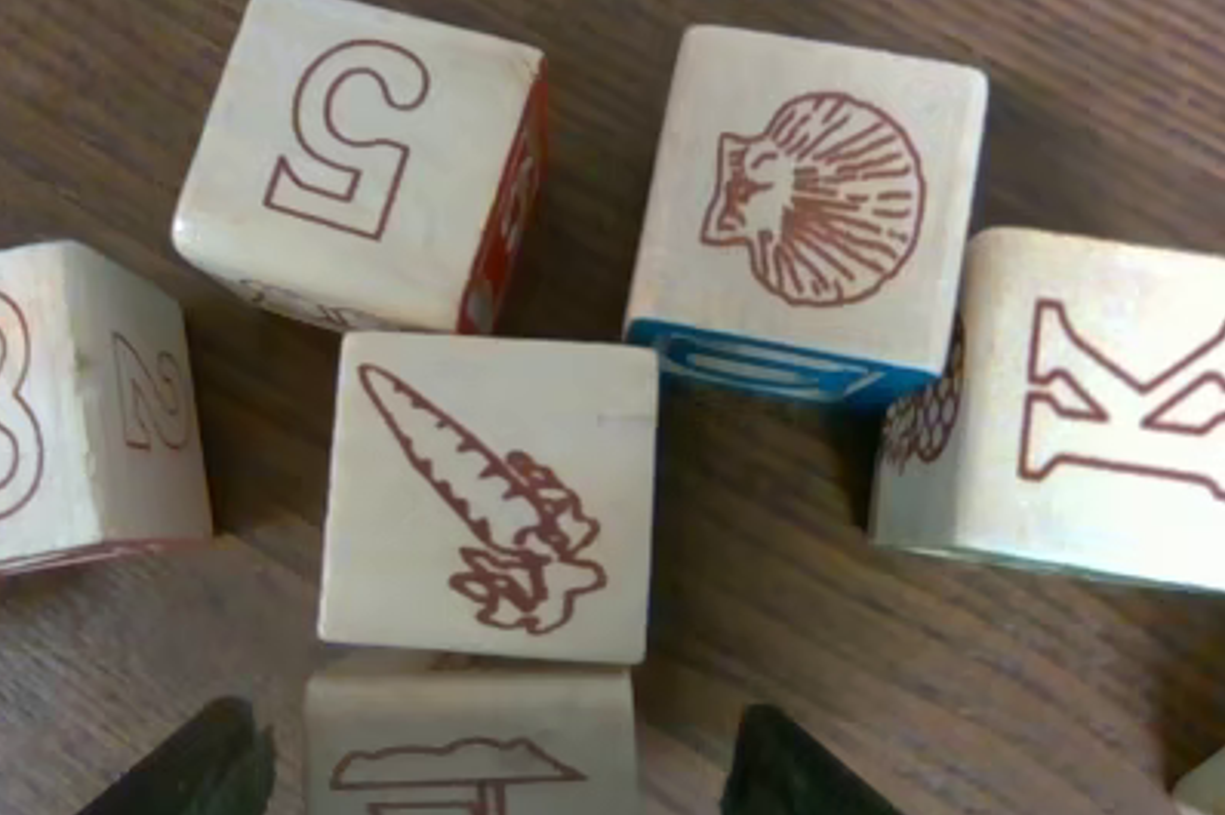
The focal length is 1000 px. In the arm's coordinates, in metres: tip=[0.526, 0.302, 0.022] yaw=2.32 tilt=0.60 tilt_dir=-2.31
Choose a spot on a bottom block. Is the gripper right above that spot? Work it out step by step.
Bottom block: at (475, 801)
Going straight down, the gripper lands at: (487, 753)
Offset right in the picture: about -0.001 m
Offset up in the picture: about -0.002 m
Picture right, in the arm's axes = (cos(yaw), sin(yaw)) = (cos(2.32), sin(2.32)) = (-0.681, 0.732)
Picture up, in the arm's axes = (-sin(yaw), cos(yaw)) = (-0.732, -0.681)
Move = offset right * picture right + offset up * picture up = -0.001 * (-0.681, 0.732) + (-0.002) * (-0.732, -0.681) = (0.002, 0.001) m
New position = tip + move = (0.526, 0.302) + (0.002, 0.001) = (0.528, 0.303) m
Length of the move = sqrt(0.002^2 + 0.001^2) = 0.002 m
Lined up (within 0.02 m)? 0.002 < 0.02, so yes
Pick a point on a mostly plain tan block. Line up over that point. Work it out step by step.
Mostly plain tan block: at (10, 456)
Going straight down, the gripper lands at: (487, 753)
Offset right in the picture: about -0.047 m
Offset up in the picture: about 0.027 m
Picture right, in the arm's axes = (cos(yaw), sin(yaw)) = (cos(2.32), sin(2.32)) = (-0.681, 0.732)
Picture up, in the arm's axes = (-sin(yaw), cos(yaw)) = (-0.732, -0.681)
Move = offset right * picture right + offset up * picture up = -0.047 * (-0.681, 0.732) + 0.027 * (-0.732, -0.681) = (0.012, -0.053) m
New position = tip + move = (0.526, 0.302) + (0.012, -0.053) = (0.538, 0.249) m
Length of the move = sqrt(0.012^2 + (-0.053)^2) = 0.054 m
Lined up before the move (within 0.02 m)? 0.054 >= 0.02, so no
